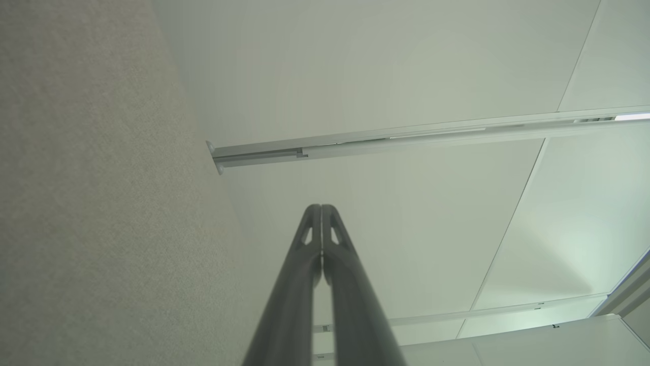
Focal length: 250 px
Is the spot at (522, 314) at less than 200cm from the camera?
Yes.
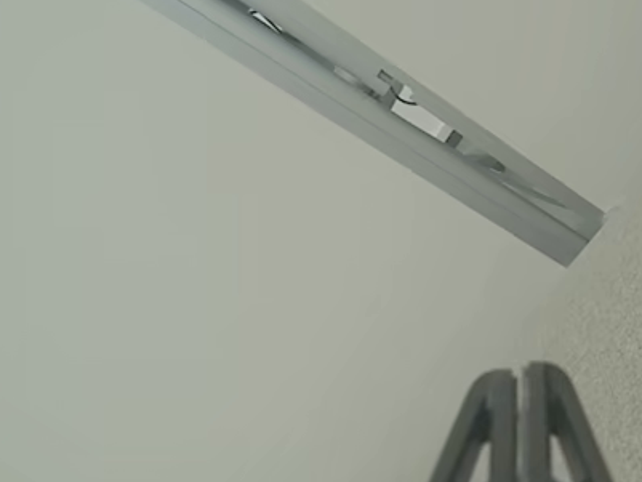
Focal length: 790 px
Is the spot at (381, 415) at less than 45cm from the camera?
No.
